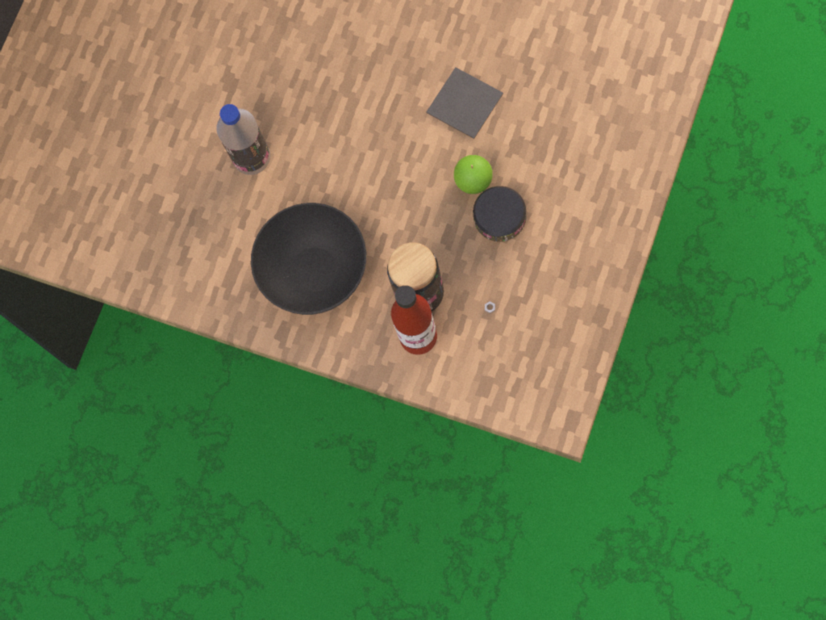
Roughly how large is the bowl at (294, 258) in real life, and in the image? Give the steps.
Actual size ≈ 18.2 cm
Opposite edges: (251, 258), (365, 258)
Size in pixels = 365 - 251 = 114 px
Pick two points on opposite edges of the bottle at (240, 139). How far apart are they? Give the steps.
Actual size ≈ 6.1 cm
Opposite edges: (225, 147), (259, 130)
Size in pixels = √((259 - 225)² + (147 - 130)²) = 38 px
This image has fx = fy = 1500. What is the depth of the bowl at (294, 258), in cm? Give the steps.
Depth = focal length · actual size / size in pixels = 1500 · 18.2 / 114 = 239.5 cm
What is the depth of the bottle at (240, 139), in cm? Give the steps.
Depth = focal length · actual size / size in pixels = 1500 · 6.1 / 38 = 240.8 cm
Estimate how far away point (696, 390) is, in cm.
323.3
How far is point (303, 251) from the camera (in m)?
2.433
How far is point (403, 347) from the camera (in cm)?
236.9
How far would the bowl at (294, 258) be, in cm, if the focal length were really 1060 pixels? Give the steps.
Depth = focal length · actual size / size in pixels = 1060 · 18.2 / 114 = 169.2 cm
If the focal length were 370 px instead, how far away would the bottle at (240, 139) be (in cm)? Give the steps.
Depth = focal length · actual size / size in pixels = 370 · 6.1 / 38 = 59.4 cm
